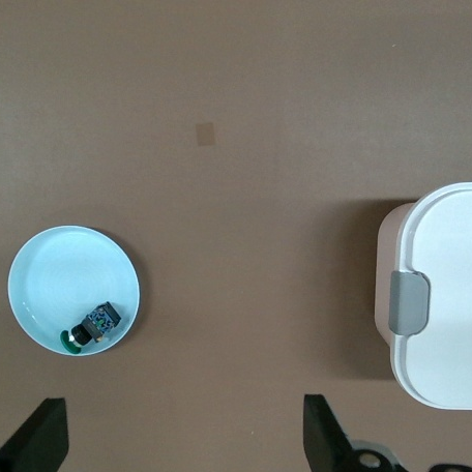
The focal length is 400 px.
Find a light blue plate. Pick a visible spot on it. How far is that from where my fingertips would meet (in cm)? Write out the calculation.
Where the fingertips would meet: pixel (188, 404), depth: about 16.4 cm
Light blue plate: pixel (68, 269), depth: about 56.5 cm
Forward = object depth - fingertip depth = 56.5 - 16.4 = 40.1 cm
Right of the fingertips: about -19.3 cm
Down from the fingertips: about -3.9 cm
Distance = sqrt(forward^2 + right^2 + down^2) = sqrt(40.1^2 + (-19.3)^2 + (-3.9)^2) = 44.7 cm
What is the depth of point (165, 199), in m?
0.547
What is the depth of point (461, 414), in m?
0.567
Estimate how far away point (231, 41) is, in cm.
51.5
